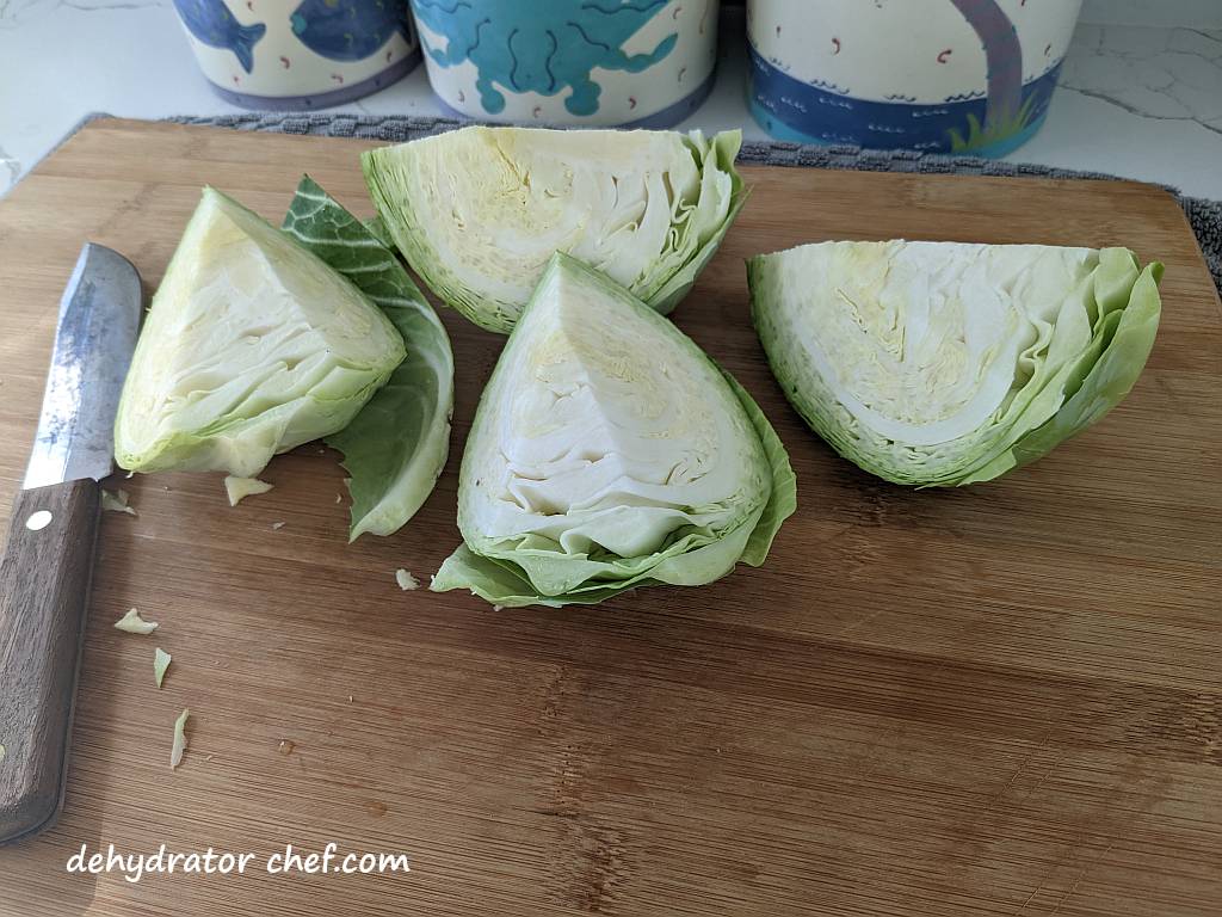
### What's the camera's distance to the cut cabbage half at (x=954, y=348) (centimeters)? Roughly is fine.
Approx. 48 cm

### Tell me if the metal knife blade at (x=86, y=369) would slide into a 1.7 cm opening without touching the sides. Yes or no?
No

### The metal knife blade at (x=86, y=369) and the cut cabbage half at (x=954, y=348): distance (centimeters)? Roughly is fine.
Approx. 32 cm

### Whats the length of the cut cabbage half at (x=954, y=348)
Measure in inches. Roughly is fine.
Approx. 5 in

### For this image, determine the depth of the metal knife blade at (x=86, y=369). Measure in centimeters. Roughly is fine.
Approx. 53 cm

